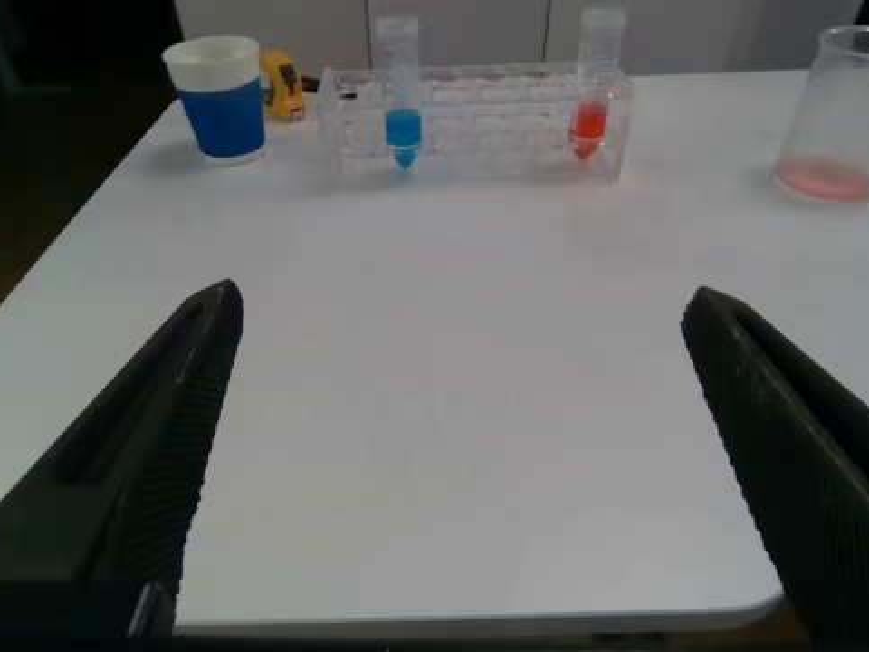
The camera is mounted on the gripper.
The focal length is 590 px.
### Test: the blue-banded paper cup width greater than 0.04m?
yes

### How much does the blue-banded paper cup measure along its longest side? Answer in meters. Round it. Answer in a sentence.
A ruler laid along the blue-banded paper cup would read about 0.11m.

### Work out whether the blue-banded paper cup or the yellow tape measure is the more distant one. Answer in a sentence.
Out of the blue-banded paper cup and the yellow tape measure, the one further from the camera is the yellow tape measure.

